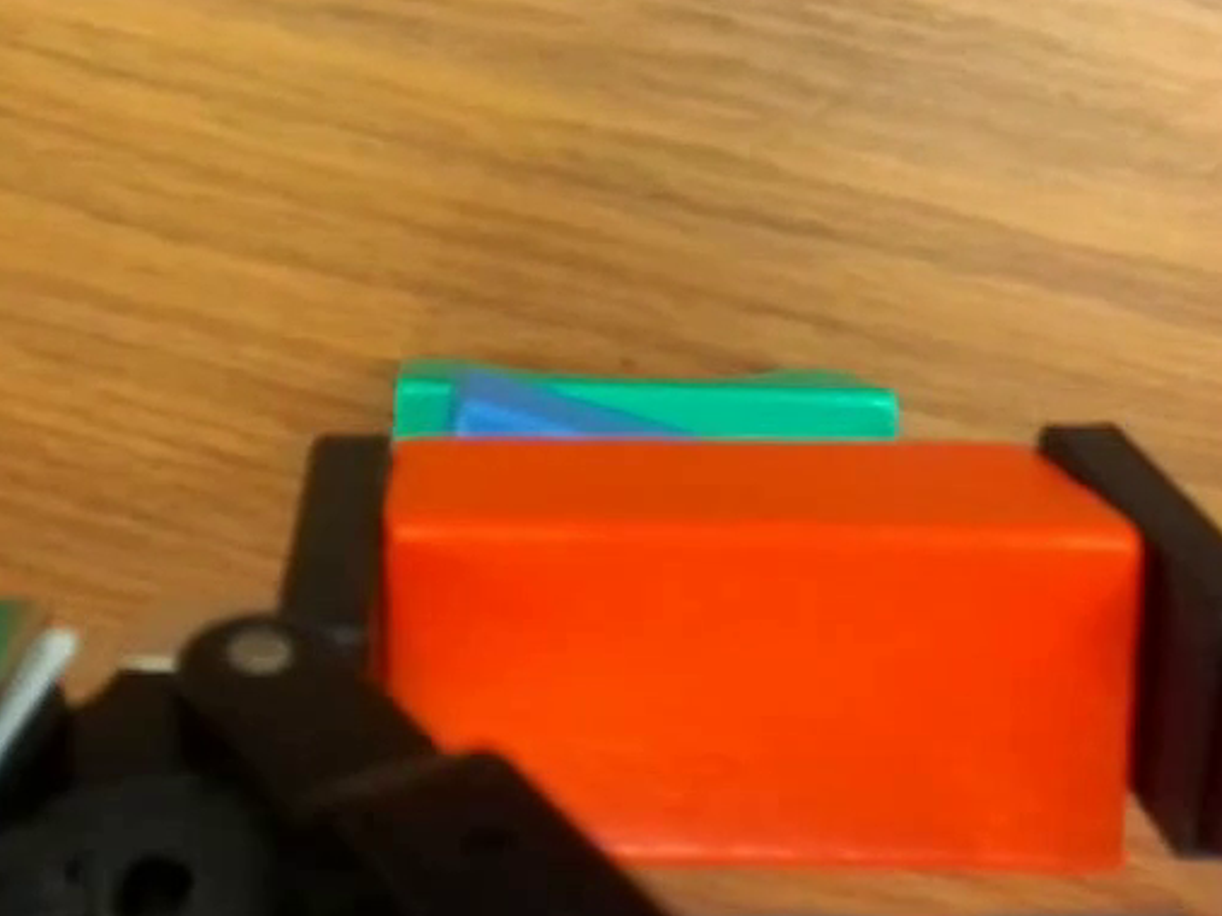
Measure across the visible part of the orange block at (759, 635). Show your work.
Actual span: about 3.6 cm
Edge pixels: (754, 867), (764, 442)
Span in the image = sqrt((764 - 754)^2 + (867 - 442)^2) = 425 px
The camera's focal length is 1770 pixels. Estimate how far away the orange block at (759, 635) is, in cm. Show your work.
Distance = focal length * actual span / span in the image = 1770 * 3.6 / 425 = 15.0 cm
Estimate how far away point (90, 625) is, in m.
0.25
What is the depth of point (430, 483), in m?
0.15
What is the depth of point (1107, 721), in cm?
14.1
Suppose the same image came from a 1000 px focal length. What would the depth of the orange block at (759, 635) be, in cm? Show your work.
Distance = focal length * actual span / span in the image = 1000 * 3.6 / 425 = 8.5 cm
